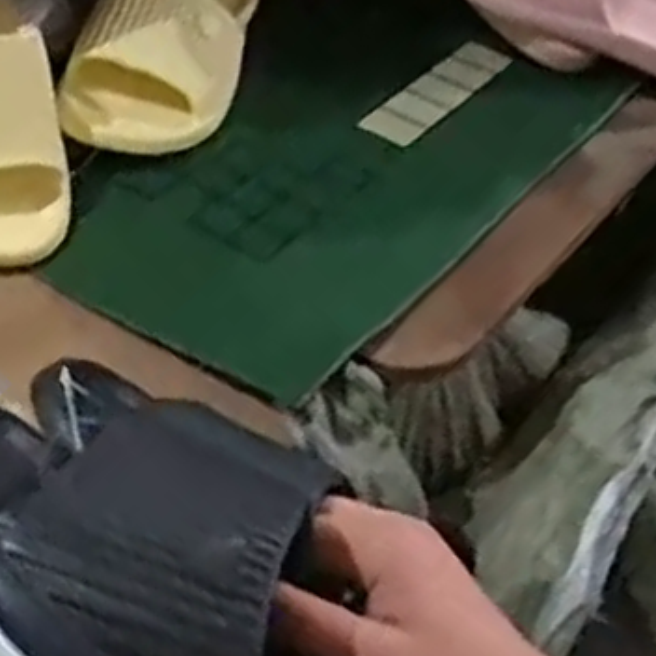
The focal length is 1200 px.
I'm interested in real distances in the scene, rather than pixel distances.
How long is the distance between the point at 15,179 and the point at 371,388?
250 millimetres

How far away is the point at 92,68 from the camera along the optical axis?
29.54 inches

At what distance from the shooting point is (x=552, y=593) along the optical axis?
67.2 centimetres

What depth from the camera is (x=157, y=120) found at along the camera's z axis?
76.6 centimetres

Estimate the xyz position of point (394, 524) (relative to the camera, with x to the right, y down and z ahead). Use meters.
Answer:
(0.026, 0.077, 0.483)

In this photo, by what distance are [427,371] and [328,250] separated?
5.23 inches

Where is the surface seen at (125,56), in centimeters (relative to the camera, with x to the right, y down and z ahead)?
(-12.9, -17.3, 75.5)

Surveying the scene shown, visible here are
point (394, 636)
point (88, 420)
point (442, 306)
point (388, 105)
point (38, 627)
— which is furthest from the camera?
point (388, 105)

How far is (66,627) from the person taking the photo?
37.2 cm

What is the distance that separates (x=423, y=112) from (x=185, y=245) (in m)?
0.22

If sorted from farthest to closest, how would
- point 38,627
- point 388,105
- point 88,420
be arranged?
point 388,105, point 88,420, point 38,627

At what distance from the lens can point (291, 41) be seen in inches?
38.28

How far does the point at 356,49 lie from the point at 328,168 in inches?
8.31

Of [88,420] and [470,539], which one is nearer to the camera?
[88,420]

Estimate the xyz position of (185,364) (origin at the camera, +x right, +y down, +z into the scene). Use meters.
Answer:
(-0.077, 0.020, 0.655)

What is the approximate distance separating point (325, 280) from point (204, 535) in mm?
323

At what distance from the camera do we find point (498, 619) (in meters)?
0.47

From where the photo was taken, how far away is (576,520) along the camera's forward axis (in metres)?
0.72

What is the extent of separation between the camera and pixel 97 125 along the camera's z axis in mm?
751

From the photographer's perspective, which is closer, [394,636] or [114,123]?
[394,636]

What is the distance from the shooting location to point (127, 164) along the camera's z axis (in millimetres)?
736

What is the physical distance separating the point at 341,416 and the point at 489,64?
39.0cm

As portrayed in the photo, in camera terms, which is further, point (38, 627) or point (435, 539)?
point (435, 539)
